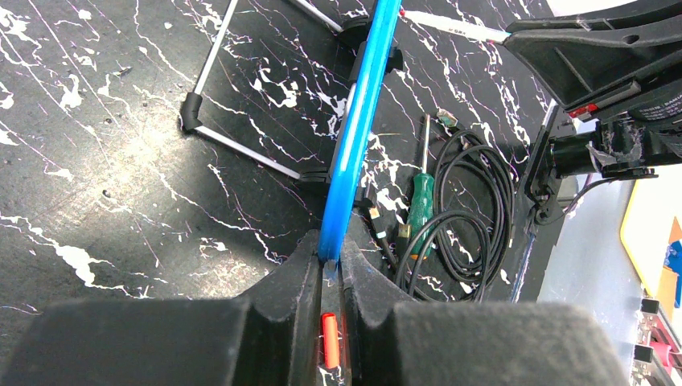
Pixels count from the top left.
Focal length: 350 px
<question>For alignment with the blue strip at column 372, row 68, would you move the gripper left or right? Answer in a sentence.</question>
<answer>Relative to my fingers, the blue strip at column 372, row 68 is on my right.</answer>
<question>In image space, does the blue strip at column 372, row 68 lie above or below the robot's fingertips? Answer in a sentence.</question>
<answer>In the picture, the blue strip at column 372, row 68 is above the robot's fingertips.</answer>
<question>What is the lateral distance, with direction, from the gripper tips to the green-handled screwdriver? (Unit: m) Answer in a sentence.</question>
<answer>To line the gripper up with the green-handled screwdriver, it needs to move 0.087 meters right.</answer>
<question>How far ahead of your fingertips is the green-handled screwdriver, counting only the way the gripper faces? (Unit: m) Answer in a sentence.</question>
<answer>Looking down the gripper's axis, the fingertips are behind the green-handled screwdriver by 0.126 meters.</answer>
